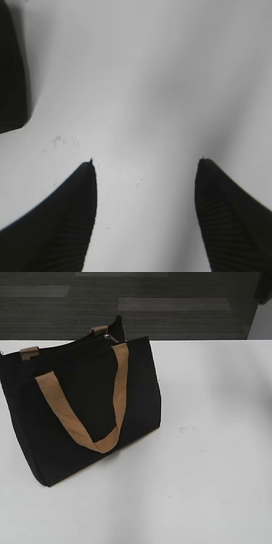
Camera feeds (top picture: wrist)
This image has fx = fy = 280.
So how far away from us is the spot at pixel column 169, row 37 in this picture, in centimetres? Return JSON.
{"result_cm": 33.3}

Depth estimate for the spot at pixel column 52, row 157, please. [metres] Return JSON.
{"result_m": 0.356}

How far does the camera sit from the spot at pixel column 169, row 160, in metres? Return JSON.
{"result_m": 0.347}

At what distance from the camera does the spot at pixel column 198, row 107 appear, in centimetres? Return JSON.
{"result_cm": 33.9}

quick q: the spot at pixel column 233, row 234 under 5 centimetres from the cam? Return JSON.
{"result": false}

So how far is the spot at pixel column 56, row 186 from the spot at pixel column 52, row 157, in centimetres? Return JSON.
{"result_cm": 3.7}

